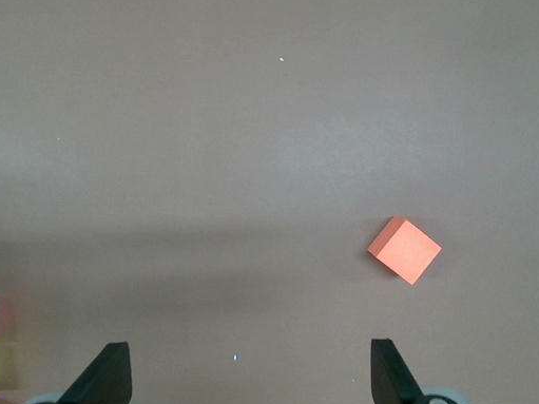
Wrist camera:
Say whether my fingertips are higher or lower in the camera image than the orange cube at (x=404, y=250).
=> lower
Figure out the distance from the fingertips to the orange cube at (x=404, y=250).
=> 39.2 centimetres
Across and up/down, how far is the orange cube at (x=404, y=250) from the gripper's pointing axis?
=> right by 17.4 centimetres, then down by 4.6 centimetres
